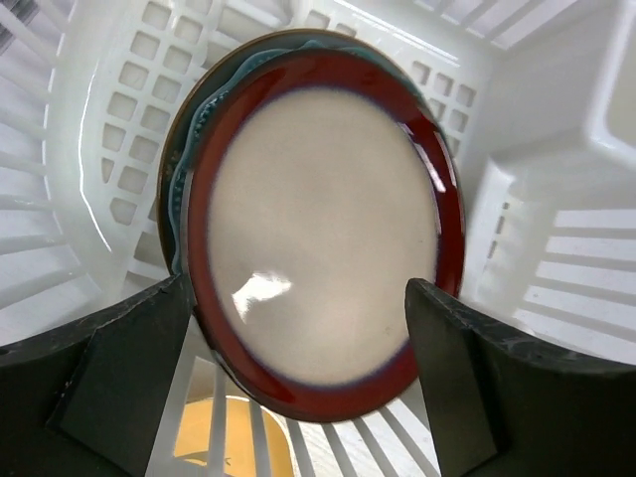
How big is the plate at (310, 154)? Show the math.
Physical span ≈ 20.0 cm
Opposite edges: (322, 49), (322, 420)
Span in the image = 420 - 49 = 371 px
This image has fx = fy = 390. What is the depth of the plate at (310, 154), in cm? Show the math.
Depth = focal length * physical span / span in the image = 390 * 20.0 / 371 = 21.0 cm
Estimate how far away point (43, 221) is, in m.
0.217
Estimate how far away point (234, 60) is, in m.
0.202
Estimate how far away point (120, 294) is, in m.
0.243
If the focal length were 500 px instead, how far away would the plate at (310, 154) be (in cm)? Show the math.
Depth = focal length * physical span / span in the image = 500 * 20.0 / 371 = 27.0 cm
